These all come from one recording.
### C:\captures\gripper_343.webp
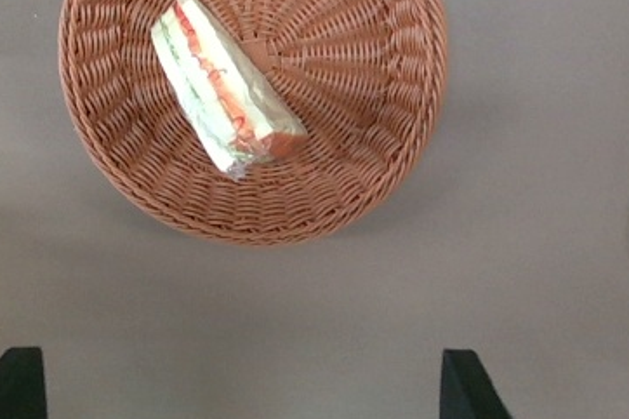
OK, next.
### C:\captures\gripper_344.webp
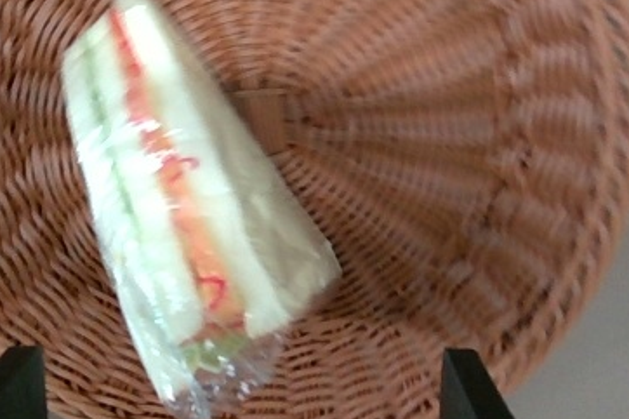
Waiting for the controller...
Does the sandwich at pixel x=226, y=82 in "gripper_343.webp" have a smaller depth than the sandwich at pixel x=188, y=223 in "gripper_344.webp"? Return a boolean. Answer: False
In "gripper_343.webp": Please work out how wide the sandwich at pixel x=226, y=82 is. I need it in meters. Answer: 0.061
